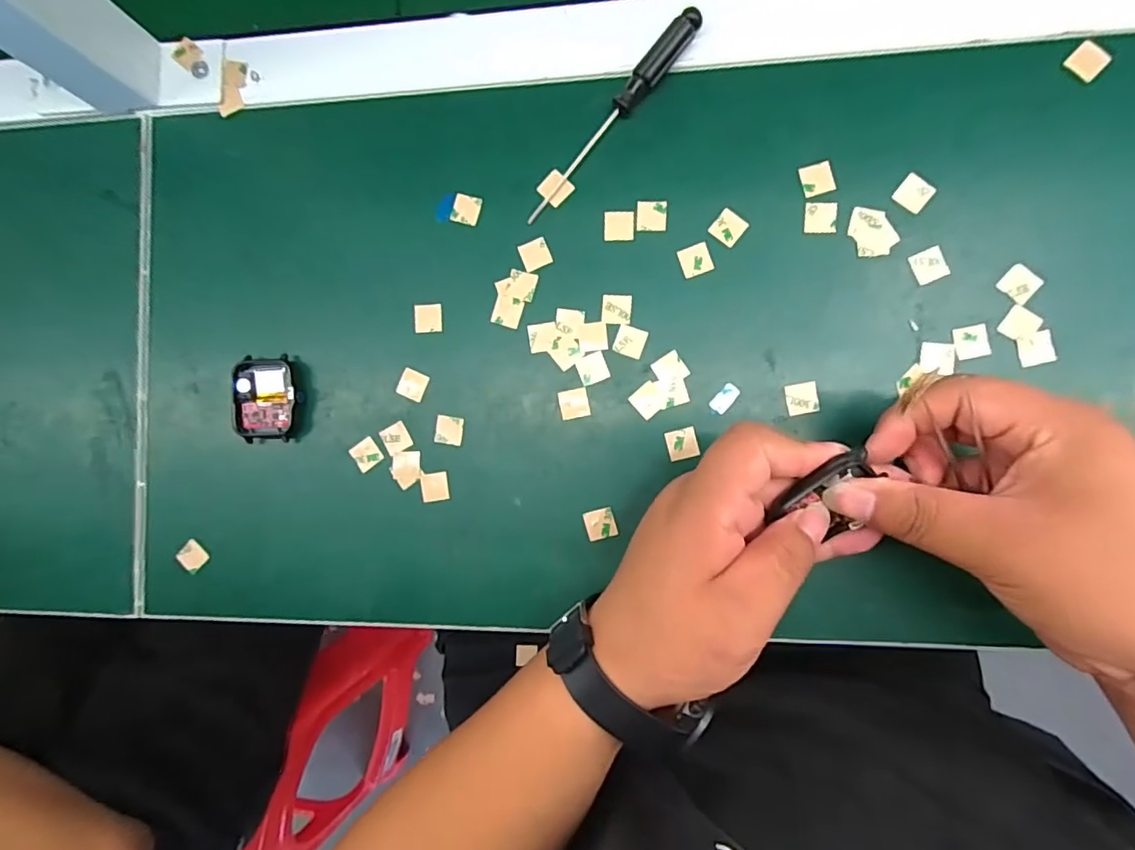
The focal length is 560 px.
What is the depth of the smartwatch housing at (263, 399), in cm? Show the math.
Edges: (250, 356), (250, 444)
Physical size parallel to the image plane ≈ 5.0 cm
Size in the image = 444 - 356 = 88 px
Depth = focal length · physical size / size in the image = 560 · 5.0 / 88 = 31.8 cm
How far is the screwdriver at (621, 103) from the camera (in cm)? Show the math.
Edges: (700, 11), (526, 224)
Physical size parallel to the image plane ≈ 14.4 cm
Size in the image = √((700 - 526)² + (224 - 11)²) = 275 px
Depth = focal length · physical size / size in the image = 560 · 14.4 / 275 = 29.3 cm
